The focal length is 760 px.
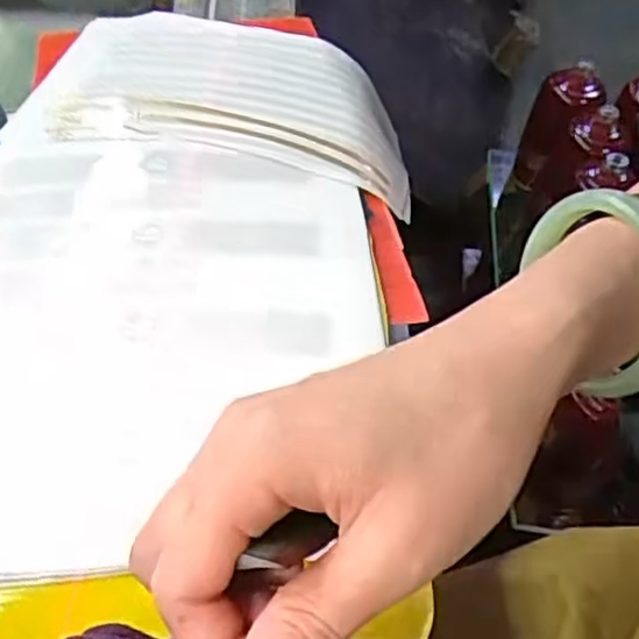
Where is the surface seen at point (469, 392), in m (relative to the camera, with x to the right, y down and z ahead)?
(0.041, 0.020, 0.213)

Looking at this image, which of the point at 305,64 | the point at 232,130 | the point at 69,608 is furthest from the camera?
the point at 305,64

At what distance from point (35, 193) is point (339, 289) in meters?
0.195

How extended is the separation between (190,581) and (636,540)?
32.6cm

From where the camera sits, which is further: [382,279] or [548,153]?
[548,153]

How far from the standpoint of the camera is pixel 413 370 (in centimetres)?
21.7

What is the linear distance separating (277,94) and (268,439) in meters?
0.368

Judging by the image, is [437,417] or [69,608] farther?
[69,608]

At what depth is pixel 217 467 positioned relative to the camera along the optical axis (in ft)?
0.684

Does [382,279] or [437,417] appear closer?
[437,417]

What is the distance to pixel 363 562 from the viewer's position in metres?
0.197

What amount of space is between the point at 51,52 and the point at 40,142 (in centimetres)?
9.8

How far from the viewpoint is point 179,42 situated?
546 mm

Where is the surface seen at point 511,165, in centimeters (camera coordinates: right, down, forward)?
(30.6, -24.6, 123.5)

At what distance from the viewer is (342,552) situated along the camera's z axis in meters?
0.199

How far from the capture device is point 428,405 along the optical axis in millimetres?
208

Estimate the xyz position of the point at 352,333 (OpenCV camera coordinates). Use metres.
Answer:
(0.016, 0.007, 0.391)

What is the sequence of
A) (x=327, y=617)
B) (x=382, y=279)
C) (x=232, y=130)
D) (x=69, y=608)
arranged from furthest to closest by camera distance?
(x=232, y=130), (x=382, y=279), (x=69, y=608), (x=327, y=617)

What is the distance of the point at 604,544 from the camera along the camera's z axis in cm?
44.5

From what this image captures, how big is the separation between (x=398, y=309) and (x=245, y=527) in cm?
22.2

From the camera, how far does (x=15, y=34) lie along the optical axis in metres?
0.673

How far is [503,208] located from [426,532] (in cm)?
100.3

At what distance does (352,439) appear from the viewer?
0.201 meters
